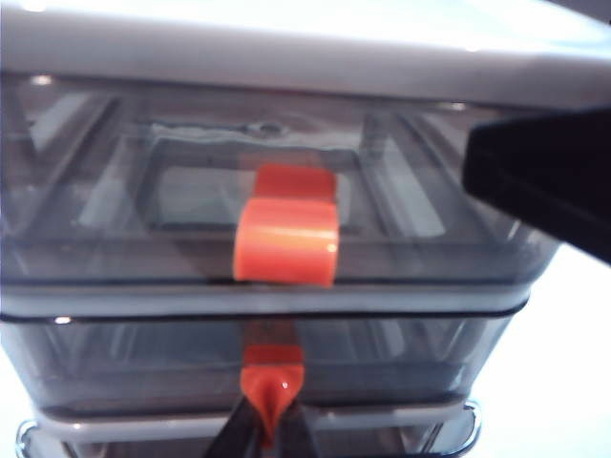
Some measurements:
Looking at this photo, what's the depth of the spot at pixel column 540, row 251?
0.093 meters
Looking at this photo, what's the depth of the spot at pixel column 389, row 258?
0.089 meters
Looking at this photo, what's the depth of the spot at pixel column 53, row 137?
0.066 meters
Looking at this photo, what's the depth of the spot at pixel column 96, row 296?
0.084 meters
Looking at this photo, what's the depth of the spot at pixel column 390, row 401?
0.121 meters
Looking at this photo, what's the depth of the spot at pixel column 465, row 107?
0.071 meters
